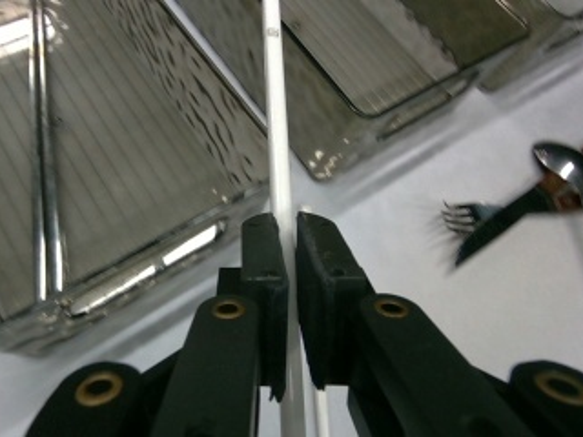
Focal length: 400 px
* **distance from camera to point column 339, row 215:** 27.1 centimetres
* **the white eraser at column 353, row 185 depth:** White eraser not visible
* **stick visible:** 1
* **metal rod (x, y):** column 42, row 153
* **straight-line distance point column 66, row 417 to point column 35, row 91:** 26.9 centimetres
